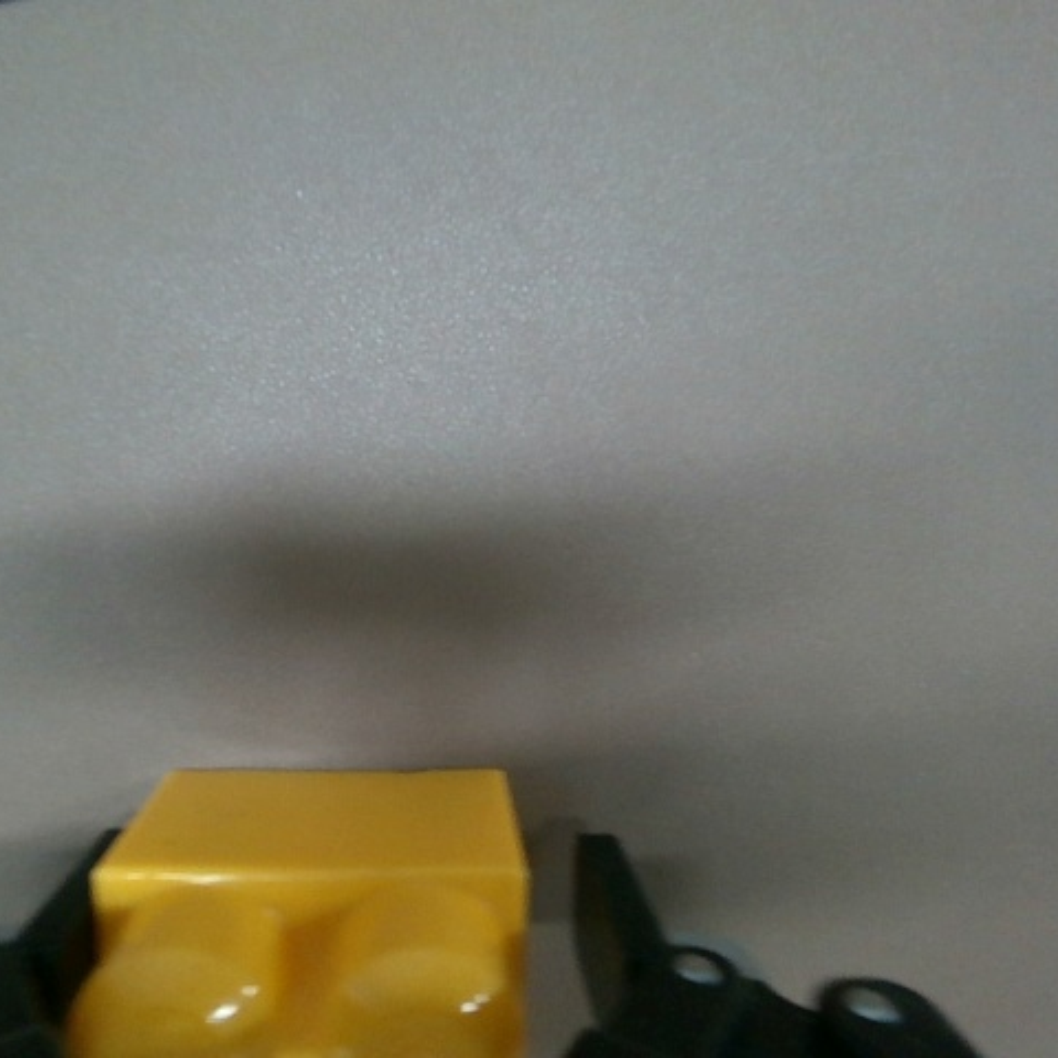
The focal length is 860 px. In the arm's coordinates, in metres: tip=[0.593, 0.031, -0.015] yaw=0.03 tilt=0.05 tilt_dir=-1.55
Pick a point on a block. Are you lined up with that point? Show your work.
Block: pixel (311, 913)
Where the gripper would land: (362, 861)
Offset right in the image ≈ -0.005 m
Offset up in the image ≈ 0.016 m, after correcting for the viewing angle (in raw pixels, the point is below the landing spot)
Image right, in the arm's axes = (cos(yaw), sin(yaw)) = (cos(0.03), sin(0.03)) = (1.000, 0.030)
Image up, in the arm's axes = (-sin(yaw), cos(yaw)) = (-0.030, 1.000)
Move = offset right × image right + offset up × image up = -0.005 × (1.000, 0.030) + 0.016 × (-0.030, 1.000) = (-0.005, 0.016) m
New position = tip + move = (0.593, 0.031) + (-0.005, 0.016) = (0.588, 0.047) m
Length of the move = √((-0.005)² + 0.016²) = 0.017 m
Lined up (within 0.02 m)? 0.017 < 0.02, so yes
